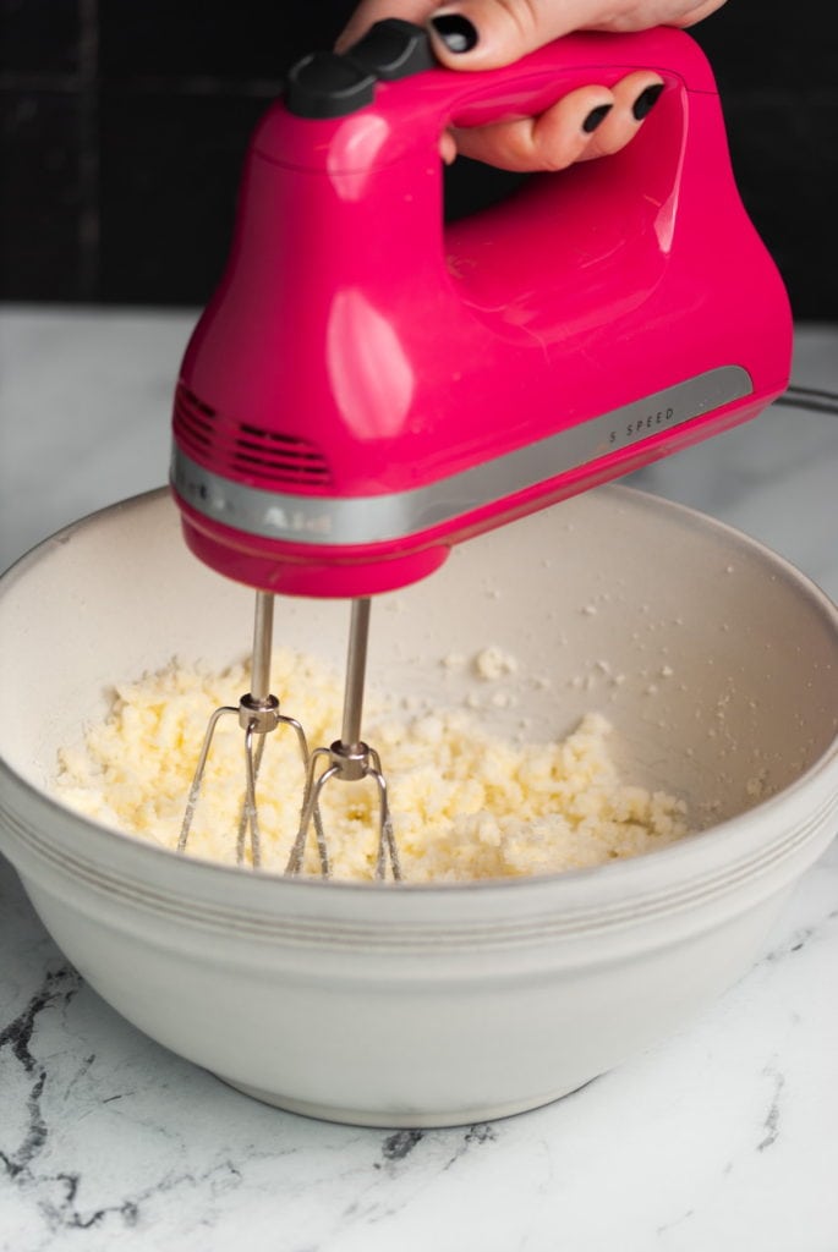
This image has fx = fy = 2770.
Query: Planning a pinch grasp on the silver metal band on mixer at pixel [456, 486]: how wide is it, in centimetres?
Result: My estimate is 1.1 centimetres.
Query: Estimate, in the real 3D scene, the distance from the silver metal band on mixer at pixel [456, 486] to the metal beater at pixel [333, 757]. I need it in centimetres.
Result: Just about 10.6 centimetres.
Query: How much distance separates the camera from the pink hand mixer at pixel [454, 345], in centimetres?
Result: 79.3 centimetres.
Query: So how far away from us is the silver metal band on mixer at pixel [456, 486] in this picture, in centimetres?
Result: Around 80.2 centimetres.
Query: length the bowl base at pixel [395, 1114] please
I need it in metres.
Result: Roughly 0.115 metres.
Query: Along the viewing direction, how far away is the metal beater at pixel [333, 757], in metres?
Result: Depth: 0.859 metres.
